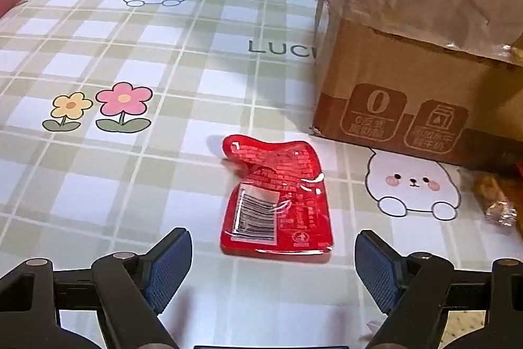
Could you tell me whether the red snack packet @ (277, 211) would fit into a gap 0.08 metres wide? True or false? True
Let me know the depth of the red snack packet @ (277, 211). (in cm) 21.3 centimetres from the camera.
